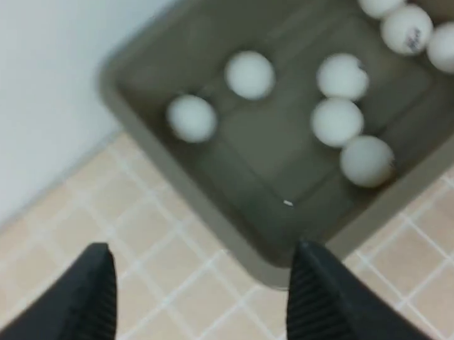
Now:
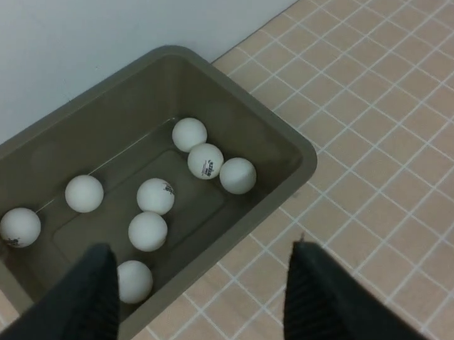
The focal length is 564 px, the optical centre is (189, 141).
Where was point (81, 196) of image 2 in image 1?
[248, 80]
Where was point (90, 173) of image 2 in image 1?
[255, 48]
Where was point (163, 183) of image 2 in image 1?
[352, 60]
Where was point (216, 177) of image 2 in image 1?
[423, 51]
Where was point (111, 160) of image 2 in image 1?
[279, 31]
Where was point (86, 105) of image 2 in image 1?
out of view
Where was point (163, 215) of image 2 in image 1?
[356, 102]
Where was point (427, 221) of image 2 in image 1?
out of view
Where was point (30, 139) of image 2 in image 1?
[192, 11]
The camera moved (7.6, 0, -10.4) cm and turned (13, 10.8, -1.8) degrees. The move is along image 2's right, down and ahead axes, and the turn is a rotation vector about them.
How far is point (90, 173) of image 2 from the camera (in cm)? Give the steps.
In image 1: (255, 48)
Lens distortion: small
With the camera's turn undone = (255, 48) rotated by (-13, -10.8, 1.8) degrees = (149, 178)
Shift in x = 149 − 90 = 59 px
Pixels from centre = 149 − 189 = -40 px
Depth = (focal length × move right − pixels from centre × move ahead) / shift = (564 × 7.6 − (-40) × (-10.4)) / 59 = (4286.4 − 416) / 59 = 3870.4 / 59 = 65.6 cm
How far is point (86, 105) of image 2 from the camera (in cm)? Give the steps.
In image 1: out of view, so can't triangulate
Depth ≈ 58.2 cm
